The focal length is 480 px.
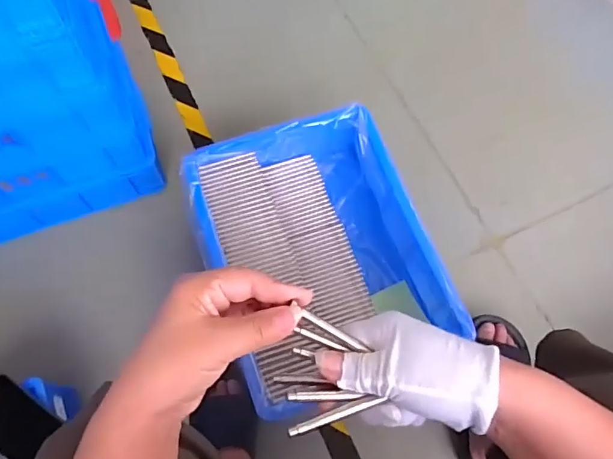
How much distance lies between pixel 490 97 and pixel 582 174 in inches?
9.28

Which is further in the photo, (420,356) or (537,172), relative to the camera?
(537,172)

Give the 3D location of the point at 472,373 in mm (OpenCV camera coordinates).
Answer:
(101, 88, 293)

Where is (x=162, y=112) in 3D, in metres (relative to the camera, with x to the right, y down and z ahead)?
(-0.301, -0.246, 1.003)

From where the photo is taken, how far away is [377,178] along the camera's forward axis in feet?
2.429

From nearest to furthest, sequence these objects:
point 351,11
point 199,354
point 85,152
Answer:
point 199,354
point 85,152
point 351,11

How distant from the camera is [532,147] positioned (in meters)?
0.865

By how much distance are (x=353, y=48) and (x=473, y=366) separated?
36.89 inches

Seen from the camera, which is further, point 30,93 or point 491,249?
point 491,249

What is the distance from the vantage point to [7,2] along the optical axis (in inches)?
20.58

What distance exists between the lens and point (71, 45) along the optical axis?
0.594m

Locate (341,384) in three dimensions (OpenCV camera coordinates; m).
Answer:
(0.023, 0.102, 0.316)

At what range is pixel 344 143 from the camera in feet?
2.686

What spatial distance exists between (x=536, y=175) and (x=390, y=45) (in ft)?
1.415

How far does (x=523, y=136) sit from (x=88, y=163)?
76.7 centimetres

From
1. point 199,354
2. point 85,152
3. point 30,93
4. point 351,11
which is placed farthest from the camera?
point 351,11

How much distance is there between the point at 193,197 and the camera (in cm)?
70.9

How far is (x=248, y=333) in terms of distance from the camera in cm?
30.7

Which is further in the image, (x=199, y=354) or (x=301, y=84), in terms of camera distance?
(x=301, y=84)

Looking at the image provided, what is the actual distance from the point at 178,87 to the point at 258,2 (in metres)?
0.289

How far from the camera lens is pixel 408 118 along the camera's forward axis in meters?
1.044

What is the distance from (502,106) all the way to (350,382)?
77.0cm

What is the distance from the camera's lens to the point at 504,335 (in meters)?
0.769
